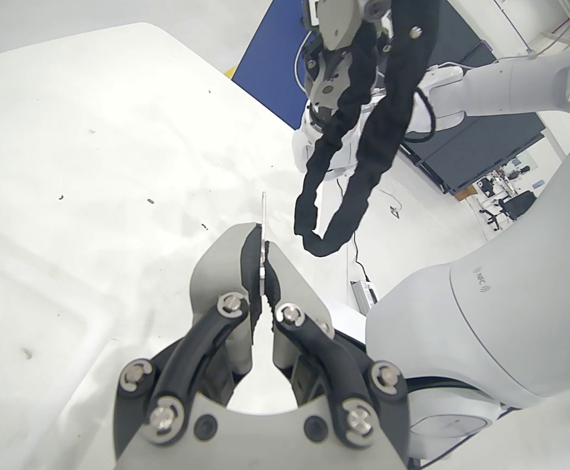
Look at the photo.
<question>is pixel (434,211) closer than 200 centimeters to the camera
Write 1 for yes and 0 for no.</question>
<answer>0</answer>
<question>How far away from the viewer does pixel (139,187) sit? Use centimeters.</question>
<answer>34.2 centimeters</answer>
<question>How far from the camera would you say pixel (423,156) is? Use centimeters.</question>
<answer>424.9 centimeters</answer>
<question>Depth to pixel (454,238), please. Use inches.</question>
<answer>142.5 inches</answer>
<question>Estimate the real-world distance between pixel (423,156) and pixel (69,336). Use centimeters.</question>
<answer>488.9 centimeters</answer>
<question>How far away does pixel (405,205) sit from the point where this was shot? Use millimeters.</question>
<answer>3151 millimeters</answer>
